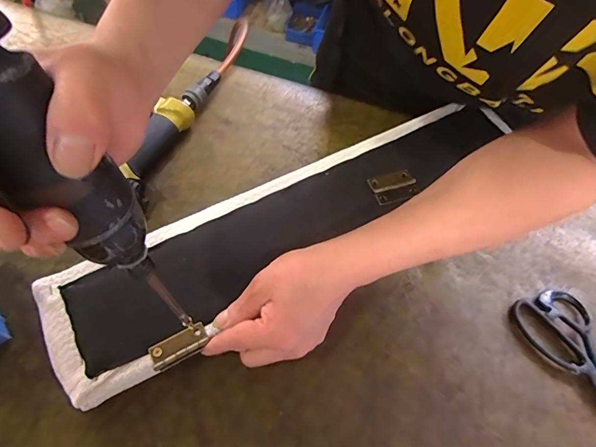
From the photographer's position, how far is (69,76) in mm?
164

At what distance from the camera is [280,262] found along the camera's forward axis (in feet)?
1.112

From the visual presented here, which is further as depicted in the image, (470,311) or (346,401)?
(470,311)

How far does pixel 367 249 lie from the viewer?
1.049ft

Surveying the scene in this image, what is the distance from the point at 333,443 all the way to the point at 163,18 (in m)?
0.365

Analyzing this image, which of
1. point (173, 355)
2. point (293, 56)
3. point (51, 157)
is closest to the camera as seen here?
point (51, 157)

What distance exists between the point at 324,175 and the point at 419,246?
0.154 meters

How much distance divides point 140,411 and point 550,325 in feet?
1.374

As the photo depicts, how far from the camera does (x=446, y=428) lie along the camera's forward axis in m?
0.354

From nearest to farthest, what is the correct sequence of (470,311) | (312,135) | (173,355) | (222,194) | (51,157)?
(51,157) → (173,355) → (470,311) → (222,194) → (312,135)

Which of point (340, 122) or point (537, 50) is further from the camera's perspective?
point (340, 122)

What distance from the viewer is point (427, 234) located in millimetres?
319

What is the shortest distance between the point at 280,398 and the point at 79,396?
169mm

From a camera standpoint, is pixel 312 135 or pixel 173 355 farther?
pixel 312 135

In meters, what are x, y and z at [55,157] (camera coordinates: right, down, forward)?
(-0.103, -0.028, 0.161)

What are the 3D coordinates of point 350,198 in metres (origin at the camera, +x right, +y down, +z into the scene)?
(0.057, -0.028, 0.431)

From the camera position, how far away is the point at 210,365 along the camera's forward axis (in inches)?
14.46

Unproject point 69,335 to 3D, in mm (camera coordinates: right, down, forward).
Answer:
(-202, 99, 336)

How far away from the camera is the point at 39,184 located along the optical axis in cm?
17.2

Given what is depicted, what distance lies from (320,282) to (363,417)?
0.145 metres

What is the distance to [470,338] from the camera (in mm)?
399

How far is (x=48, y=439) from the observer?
32.3cm

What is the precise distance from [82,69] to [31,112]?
1.13 inches
